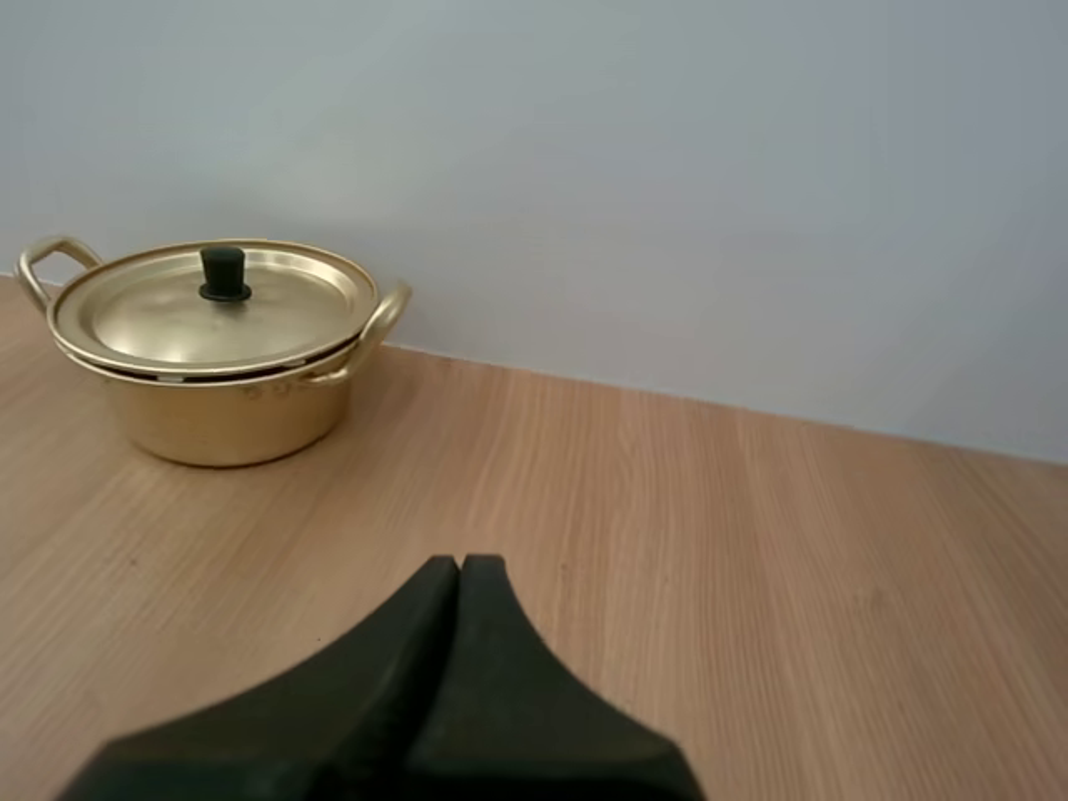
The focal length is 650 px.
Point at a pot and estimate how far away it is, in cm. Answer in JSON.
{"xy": [224, 371], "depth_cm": 30.4}
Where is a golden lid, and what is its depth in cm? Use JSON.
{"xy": [231, 307], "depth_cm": 35.2}
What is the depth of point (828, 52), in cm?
35.0
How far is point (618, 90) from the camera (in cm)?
37.5
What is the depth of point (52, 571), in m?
0.288
